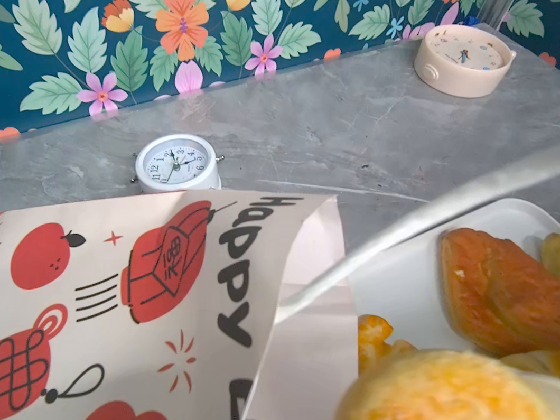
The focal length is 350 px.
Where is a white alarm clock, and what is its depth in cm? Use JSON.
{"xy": [176, 161], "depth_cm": 36.3}
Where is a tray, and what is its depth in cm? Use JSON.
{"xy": [395, 287], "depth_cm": 33.6}
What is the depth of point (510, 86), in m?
0.531
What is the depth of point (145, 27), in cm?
44.4
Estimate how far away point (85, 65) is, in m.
0.444
